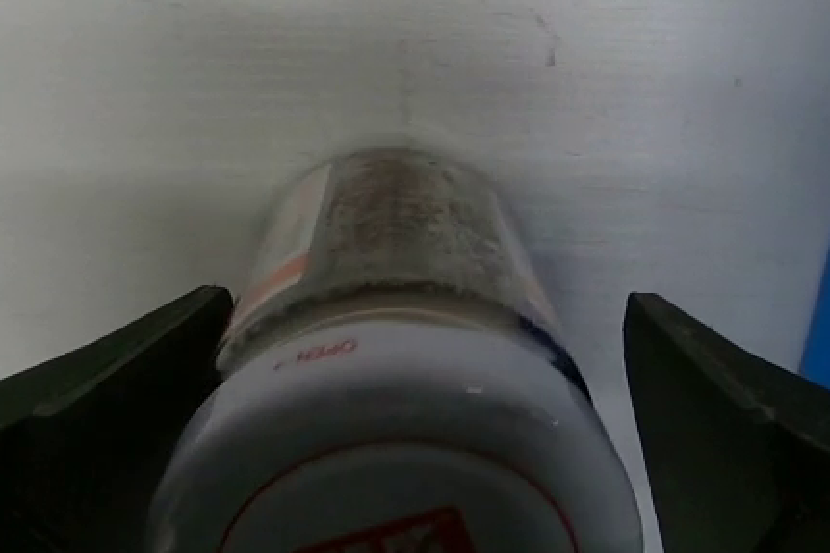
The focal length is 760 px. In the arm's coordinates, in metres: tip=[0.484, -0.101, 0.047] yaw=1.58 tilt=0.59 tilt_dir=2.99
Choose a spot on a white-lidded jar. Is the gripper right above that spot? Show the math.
White-lidded jar: pixel (395, 500)
Spot straight below the gripper: (424, 308)
Offset right in the picture ≈ -0.007 m
Offset up in the picture ≈ 0.005 m (as if seen from straight overhead; perspective puts the point's pixel below the landing spot)
Picture right, in the arm's axes = (cos(yaw), sin(yaw)) = (cos(1.58), sin(1.58)) = (-0.009, 1.000)
Picture up, in the arm's axes = (-sin(yaw), cos(yaw)) = (-1.000, -0.009)
Move = offset right × picture right + offset up × picture up = -0.007 × (-0.009, 1.000) + 0.005 × (-1.000, -0.009) = (-0.005, -0.007) m
New position = tip + move = (0.484, -0.101) + (-0.005, -0.007) = (0.479, -0.108) m
Distance to move = √((-0.005)² + (-0.007)²) = 0.009 m
Lined up (within 0.02 m)? 0.009 < 0.02, so yes
